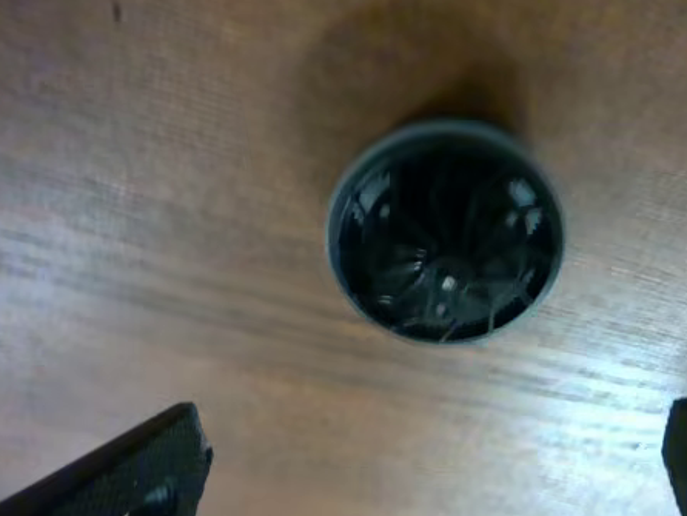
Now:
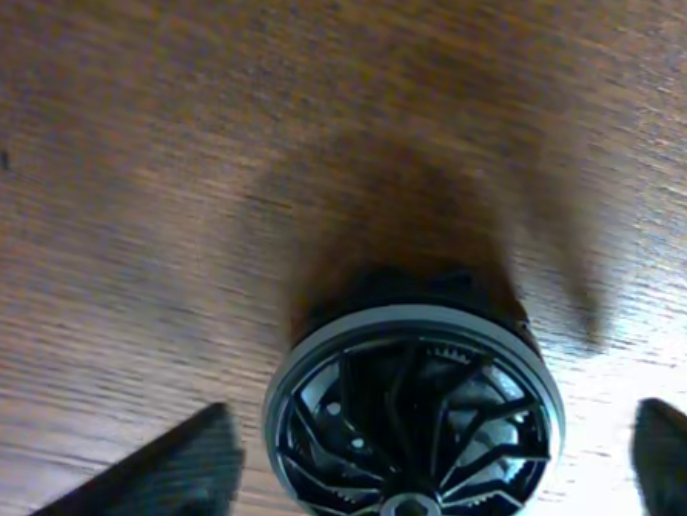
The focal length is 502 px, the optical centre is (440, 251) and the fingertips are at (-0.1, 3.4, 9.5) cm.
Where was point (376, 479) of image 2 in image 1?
[419, 251]
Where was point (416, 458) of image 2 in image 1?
[451, 238]
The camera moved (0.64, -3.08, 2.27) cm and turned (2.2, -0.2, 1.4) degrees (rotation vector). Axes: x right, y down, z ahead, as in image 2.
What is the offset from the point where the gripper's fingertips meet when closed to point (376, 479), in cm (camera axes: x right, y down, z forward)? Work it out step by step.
In image 1: (419, 251)
Lens distortion: small
Without the rotation = (419, 251) rotated by (-2.2, 0.2, -1.4) degrees = (421, 271)
Parallax in y = 271 - 479 = -208 px
Pixels from centre = 271 - 251 = 20 px
Depth = (focal length × move down - pixels from centre × move ahead) / parallax = (502 × (-3.08) - 20 × 2.27) / (-208) = (-1546.16 - 45.4) / (-208) = -1591.56 / (-208) = 7.7 cm
Right of the camera = (x - centre x) × depth / focal length = (376 - 440) × 7.7 / 502 = -1.0 cm
Down from the camera = (y - centre y) × depth / focal length = (479 - 251) × 7.7 / 502 = 3.5 cm
From the fingertips = (right, down, depth) - fingertips = (-1.0, 3.5, 7.7) - (-0.1, 3.4, 9.5) = (-0.9, 0.1, -1.8) cm
Is that point where the fingertips would close? yes
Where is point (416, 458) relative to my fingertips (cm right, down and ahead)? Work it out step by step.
In image 1: (451, 238)
Lens distortion: small
Without the rotation = (451, 238) rotated by (-2.2, 0.2, -1.4) degrees = (453, 257)
Parallax in y = 257 - 458 = -201 px
Pixels from centre = 257 - 251 = 6 px
Depth = (focal length × move down - pixels from centre × move ahead) / parallax = (502 × (-3.08) - 6 × 2.27) / (-201) = (-1546.16 - 13.62) / (-201) = -1559.78 / (-201) = 7.8 cm
Right of the camera = (x - centre x) × depth / focal length = (416 - 440) × 7.8 / 502 = -0.4 cm
Down from the camera = (y - centre y) × depth / focal length = (458 - 251) × 7.8 / 502 = 3.2 cm
From the fingertips = (right, down, depth) - fingertips = (-0.4, 3.2, 7.8) - (-0.1, 3.4, 9.5) = (-0.3, -0.2, -1.7) cm
Is that point where the fingertips would close? yes
